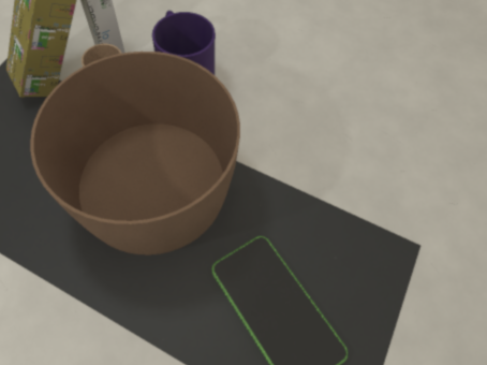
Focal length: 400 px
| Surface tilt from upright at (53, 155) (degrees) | 4 |
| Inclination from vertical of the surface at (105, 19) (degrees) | 0 |
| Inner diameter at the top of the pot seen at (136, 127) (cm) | 20 |
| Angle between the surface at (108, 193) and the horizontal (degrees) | 0 |
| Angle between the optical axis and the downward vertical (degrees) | 28 |
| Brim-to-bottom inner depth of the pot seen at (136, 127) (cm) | 12 |
